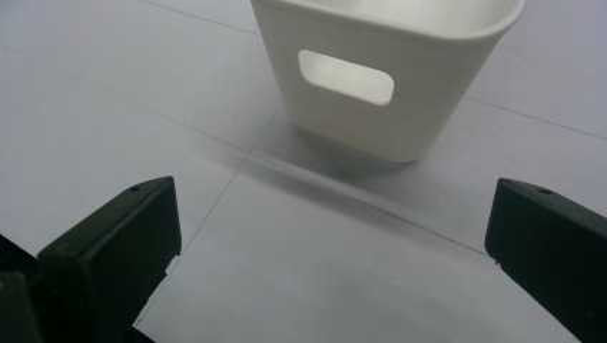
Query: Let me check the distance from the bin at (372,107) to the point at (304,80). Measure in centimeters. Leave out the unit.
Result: 3.3
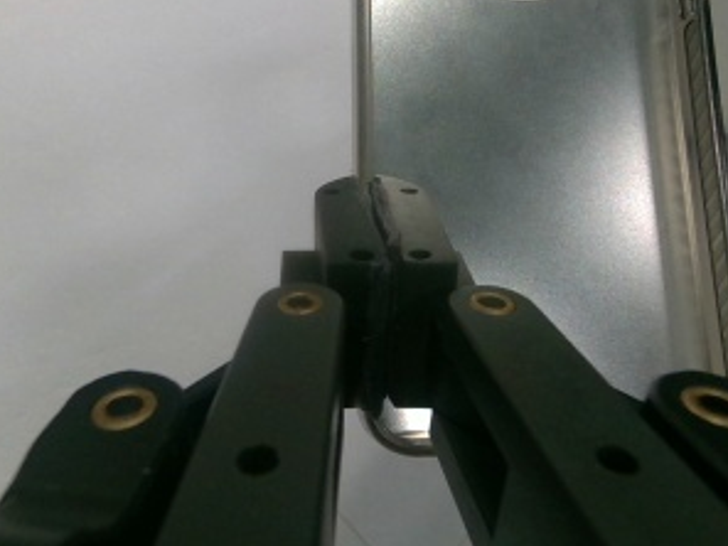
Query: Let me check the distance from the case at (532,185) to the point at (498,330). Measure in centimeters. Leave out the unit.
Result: 6.9
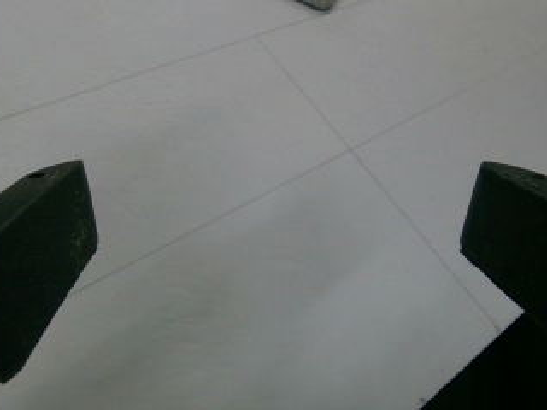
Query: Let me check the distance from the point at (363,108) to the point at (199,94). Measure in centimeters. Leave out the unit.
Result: 9.1
